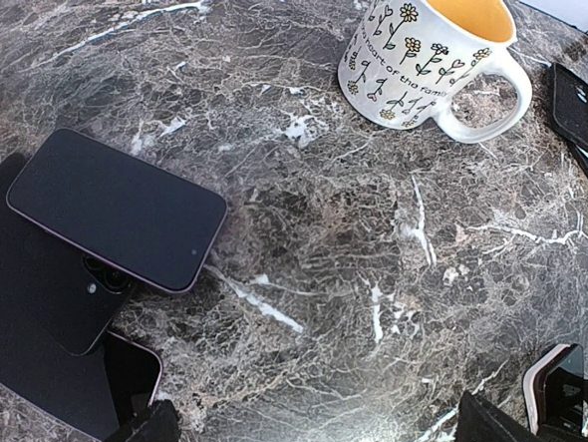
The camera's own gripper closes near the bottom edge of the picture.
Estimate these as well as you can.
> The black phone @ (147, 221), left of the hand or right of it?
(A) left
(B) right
(A) left
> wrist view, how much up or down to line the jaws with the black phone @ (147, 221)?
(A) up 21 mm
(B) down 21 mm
(A) up 21 mm
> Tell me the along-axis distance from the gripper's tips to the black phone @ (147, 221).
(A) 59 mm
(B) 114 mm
(B) 114 mm
